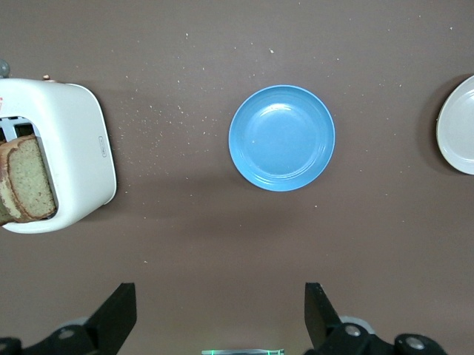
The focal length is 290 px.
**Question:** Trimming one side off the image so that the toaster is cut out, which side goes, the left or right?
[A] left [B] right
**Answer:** [A]

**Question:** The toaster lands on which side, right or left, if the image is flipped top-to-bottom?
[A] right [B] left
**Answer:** [B]

